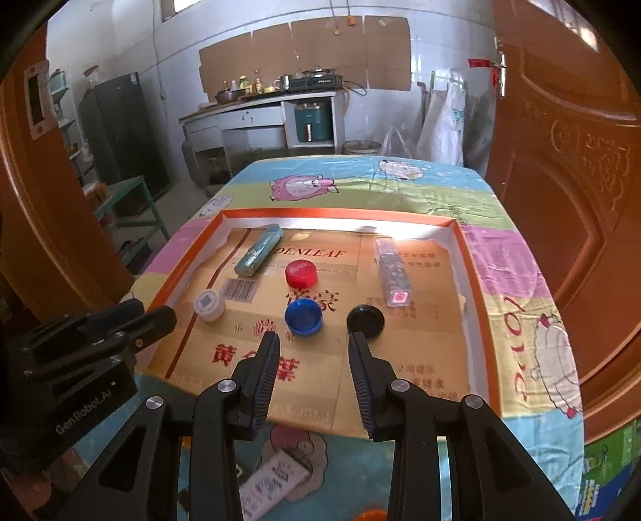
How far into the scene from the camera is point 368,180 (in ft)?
1.32

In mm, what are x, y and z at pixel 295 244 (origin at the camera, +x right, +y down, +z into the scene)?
(-25, -35, 289)

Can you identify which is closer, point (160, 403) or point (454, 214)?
point (160, 403)

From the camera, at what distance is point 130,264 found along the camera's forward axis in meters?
1.22

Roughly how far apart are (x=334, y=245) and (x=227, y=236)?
0.488 ft

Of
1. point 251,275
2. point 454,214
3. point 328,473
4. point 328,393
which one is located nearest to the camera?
point 328,473

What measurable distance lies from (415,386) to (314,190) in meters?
0.36

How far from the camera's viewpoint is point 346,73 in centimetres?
141.5

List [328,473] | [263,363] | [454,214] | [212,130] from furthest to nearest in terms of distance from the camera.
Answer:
1. [212,130]
2. [454,214]
3. [328,473]
4. [263,363]

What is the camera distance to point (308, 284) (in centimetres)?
23.1

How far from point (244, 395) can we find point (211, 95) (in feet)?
8.25

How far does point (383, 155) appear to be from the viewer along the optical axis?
1076 mm

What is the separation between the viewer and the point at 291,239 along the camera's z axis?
29.7 cm

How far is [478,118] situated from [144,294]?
1690 mm

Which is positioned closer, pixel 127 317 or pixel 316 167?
pixel 127 317

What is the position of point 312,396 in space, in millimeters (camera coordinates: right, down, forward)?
(-3, 89, 164)

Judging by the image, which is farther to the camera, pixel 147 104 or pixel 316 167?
pixel 147 104

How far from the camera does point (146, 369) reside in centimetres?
18.5

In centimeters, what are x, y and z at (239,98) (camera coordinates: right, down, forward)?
(-51.0, -117.6, 128.9)

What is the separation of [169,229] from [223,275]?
1.79 meters

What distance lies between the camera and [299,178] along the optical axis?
0.44 meters

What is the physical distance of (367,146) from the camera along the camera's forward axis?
64.55 inches

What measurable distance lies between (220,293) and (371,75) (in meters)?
1.97
